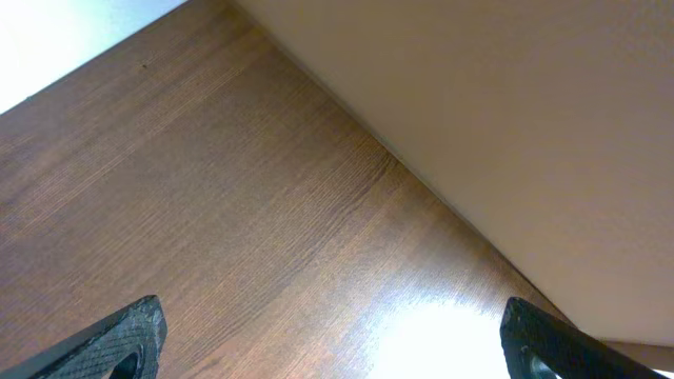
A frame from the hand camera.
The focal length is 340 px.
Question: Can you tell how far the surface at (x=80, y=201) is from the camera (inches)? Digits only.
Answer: 17.0

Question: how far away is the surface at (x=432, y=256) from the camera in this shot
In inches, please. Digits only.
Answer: 19.9

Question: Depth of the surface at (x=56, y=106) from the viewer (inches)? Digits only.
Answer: 18.1

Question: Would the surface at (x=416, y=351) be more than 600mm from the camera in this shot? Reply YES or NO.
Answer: NO

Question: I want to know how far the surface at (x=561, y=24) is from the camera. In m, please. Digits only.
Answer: 0.261

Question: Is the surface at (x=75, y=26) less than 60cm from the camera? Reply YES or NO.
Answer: YES

